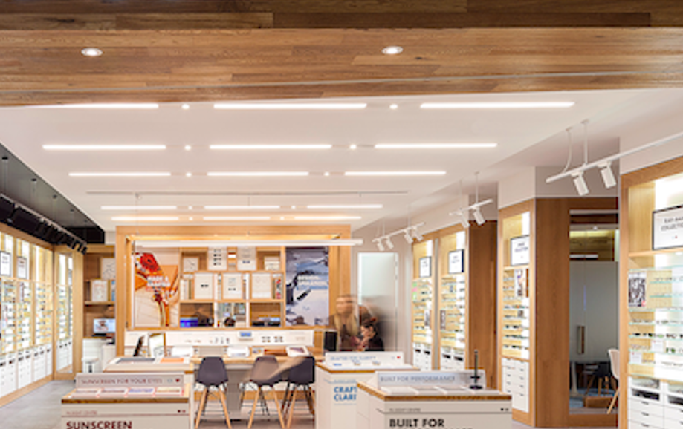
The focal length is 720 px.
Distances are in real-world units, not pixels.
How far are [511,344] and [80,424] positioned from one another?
6656mm

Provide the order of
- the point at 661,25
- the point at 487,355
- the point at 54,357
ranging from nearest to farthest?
the point at 661,25, the point at 487,355, the point at 54,357

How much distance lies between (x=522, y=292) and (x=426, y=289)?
15.5 ft

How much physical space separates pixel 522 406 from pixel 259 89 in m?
6.83

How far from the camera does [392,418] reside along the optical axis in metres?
4.91

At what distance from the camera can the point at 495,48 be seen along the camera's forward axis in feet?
12.3

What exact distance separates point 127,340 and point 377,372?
6561 millimetres

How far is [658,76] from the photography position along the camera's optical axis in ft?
14.4

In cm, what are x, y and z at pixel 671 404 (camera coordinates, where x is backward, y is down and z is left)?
(-705, 179, -303)

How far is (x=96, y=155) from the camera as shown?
7.42 meters

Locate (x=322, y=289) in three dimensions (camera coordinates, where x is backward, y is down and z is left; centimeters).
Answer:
(-1217, 129, 35)

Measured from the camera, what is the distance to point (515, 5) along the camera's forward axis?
3.52m

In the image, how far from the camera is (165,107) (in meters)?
5.69

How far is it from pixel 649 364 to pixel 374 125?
11.9 feet

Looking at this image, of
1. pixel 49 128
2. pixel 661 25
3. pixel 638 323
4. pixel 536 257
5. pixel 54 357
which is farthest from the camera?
pixel 54 357

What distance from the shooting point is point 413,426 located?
4.92m

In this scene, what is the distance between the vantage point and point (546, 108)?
249 inches

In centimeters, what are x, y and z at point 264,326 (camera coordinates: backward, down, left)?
(-1201, 191, 131)

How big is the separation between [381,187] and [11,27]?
7.37 meters

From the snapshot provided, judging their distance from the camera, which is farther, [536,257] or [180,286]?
[180,286]

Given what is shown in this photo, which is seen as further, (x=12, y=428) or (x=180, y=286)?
(x=180, y=286)

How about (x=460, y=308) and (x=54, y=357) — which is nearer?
(x=460, y=308)

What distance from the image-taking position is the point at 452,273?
41.4ft
